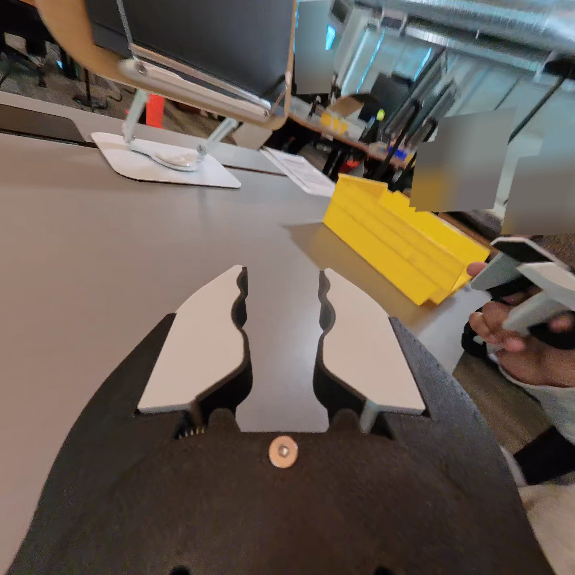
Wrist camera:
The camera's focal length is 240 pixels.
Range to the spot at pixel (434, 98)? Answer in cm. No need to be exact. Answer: Approximately 121 cm
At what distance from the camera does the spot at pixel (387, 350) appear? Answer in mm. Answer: Approximately 78 mm
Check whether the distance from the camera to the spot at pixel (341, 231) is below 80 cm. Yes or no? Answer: Yes
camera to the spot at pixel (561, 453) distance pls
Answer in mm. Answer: Approximately 344 mm
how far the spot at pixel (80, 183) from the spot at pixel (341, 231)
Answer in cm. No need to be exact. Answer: Approximately 43 cm
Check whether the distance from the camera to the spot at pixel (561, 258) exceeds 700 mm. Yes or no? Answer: Yes
